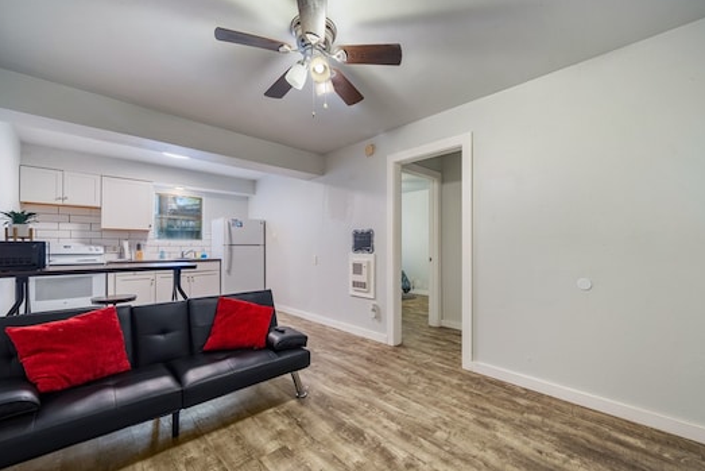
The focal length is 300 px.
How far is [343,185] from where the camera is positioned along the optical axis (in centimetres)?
424

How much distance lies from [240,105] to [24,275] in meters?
2.24

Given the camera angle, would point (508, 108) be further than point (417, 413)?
Yes

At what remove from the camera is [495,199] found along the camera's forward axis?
2591 millimetres

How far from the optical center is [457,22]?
183cm

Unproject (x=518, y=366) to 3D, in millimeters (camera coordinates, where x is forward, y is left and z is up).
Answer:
(2375, -1444, -1133)

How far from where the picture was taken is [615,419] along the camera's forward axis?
71.7 inches

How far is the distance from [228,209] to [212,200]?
0.35 m

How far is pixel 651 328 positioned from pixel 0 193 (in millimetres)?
5632

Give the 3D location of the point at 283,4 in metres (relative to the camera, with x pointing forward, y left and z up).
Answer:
(1.80, 0.37, 1.30)

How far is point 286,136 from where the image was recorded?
3858 millimetres

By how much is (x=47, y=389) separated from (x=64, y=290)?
3.12 metres

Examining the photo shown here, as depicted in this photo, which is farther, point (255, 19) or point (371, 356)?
point (371, 356)

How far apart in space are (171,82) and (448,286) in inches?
152

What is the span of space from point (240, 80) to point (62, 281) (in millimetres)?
3581

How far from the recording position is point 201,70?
8.16ft

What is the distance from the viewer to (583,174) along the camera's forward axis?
2106 mm

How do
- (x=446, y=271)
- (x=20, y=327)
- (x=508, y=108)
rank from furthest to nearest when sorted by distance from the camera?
(x=446, y=271) → (x=508, y=108) → (x=20, y=327)

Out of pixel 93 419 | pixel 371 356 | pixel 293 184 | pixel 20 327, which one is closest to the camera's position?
pixel 93 419

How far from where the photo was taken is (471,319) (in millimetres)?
2688

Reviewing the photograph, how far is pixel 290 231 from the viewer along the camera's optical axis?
5348 mm

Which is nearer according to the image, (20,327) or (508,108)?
(20,327)

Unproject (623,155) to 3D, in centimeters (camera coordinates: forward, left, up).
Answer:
(194, -190, 55)
